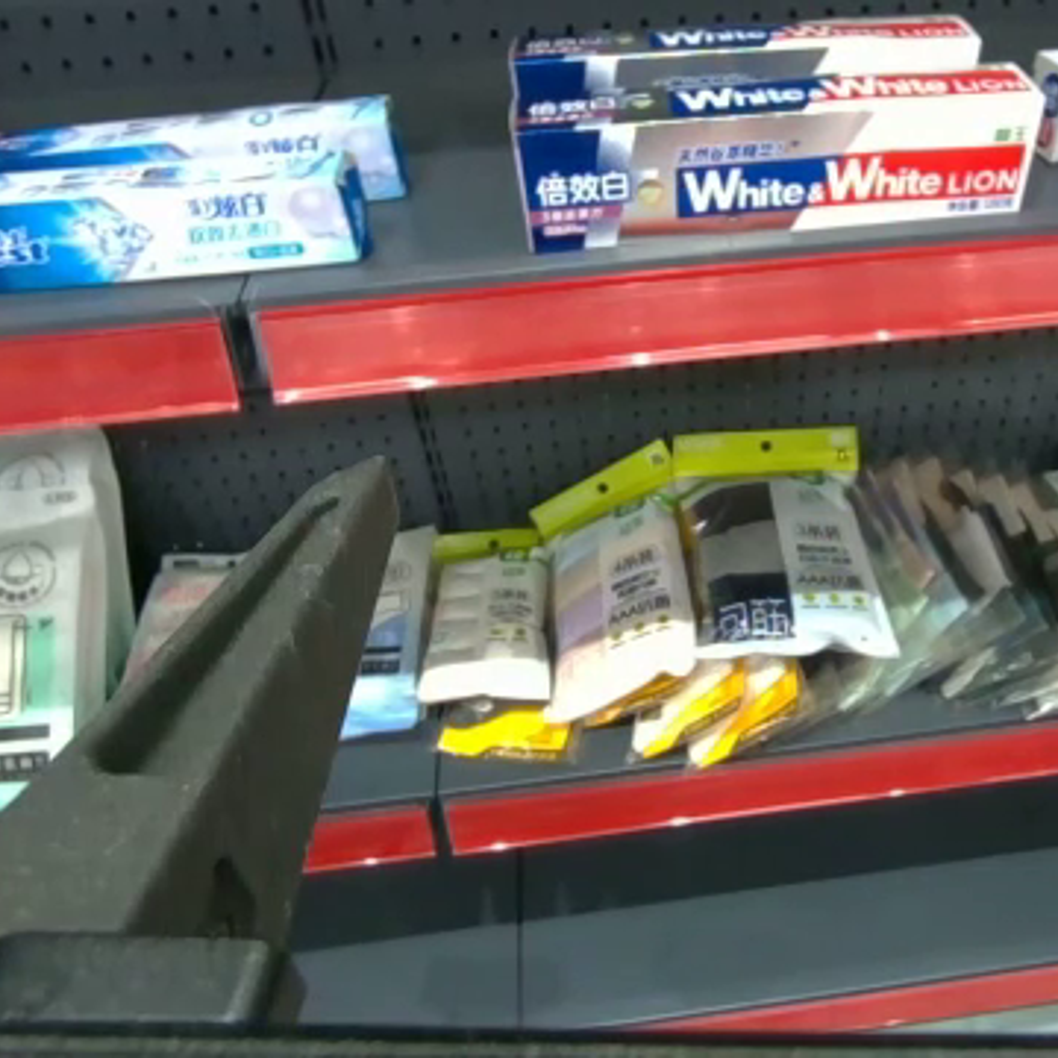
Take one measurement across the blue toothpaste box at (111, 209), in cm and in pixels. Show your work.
Real span ≈ 4.6 cm
Edge pixels: (108, 168), (117, 279)
Span in the image = √((117 − 108)² + (279 − 168)²) = 111 px
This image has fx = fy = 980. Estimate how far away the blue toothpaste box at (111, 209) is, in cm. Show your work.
Depth = focal length × real span / span in the image = 980 × 4.6 / 111 = 40.6 cm
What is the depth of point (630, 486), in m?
0.814
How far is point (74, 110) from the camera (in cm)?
61.9
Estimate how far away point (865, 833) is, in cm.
101.1
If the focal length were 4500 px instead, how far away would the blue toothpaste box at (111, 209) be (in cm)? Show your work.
Depth = focal length × real span / span in the image = 4500 × 4.6 / 111 = 186.5 cm
